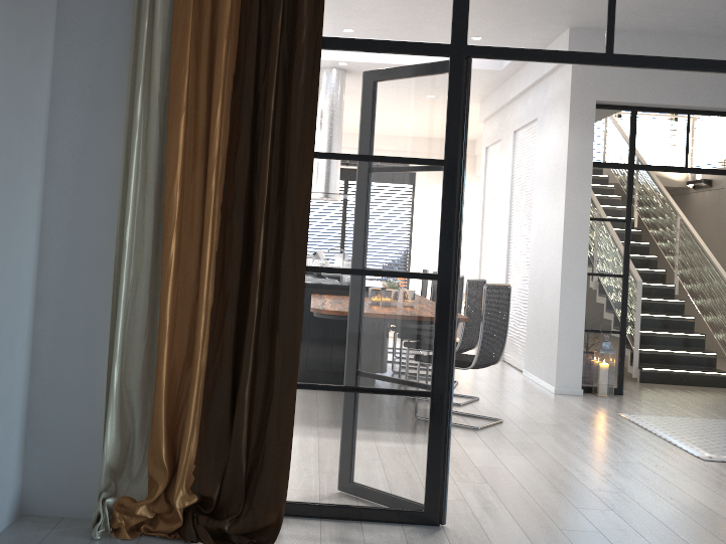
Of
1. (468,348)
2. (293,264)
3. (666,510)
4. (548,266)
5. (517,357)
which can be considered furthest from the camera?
(517,357)

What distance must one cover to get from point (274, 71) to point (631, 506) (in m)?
2.82

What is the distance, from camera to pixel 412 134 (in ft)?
13.2

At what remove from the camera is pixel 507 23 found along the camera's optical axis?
4018 millimetres

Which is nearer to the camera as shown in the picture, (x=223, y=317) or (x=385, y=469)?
(x=223, y=317)

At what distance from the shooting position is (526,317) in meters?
9.66

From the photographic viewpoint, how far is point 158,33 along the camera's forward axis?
365 cm

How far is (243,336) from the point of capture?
369 cm

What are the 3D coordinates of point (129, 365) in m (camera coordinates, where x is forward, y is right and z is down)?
(3.67, -0.97, 0.39)

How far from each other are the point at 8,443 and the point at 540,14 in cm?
293

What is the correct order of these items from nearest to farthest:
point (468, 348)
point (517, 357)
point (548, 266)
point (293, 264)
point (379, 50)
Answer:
1. point (293, 264)
2. point (379, 50)
3. point (468, 348)
4. point (548, 266)
5. point (517, 357)

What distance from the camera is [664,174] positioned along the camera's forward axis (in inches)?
557

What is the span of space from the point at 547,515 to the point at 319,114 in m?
2.18

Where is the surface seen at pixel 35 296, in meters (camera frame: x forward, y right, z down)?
(3.72, -1.39, 0.10)

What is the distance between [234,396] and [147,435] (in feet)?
1.32

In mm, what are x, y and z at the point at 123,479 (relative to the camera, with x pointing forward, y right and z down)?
(3730, -1001, 864)

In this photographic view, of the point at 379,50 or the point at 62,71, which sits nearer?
the point at 62,71

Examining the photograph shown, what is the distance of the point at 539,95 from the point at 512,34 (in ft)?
18.3

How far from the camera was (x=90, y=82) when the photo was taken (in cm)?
370

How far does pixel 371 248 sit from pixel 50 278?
140cm

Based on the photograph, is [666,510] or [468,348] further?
[468,348]

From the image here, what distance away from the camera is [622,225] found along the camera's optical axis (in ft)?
27.9

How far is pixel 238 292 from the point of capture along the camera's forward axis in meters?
3.65
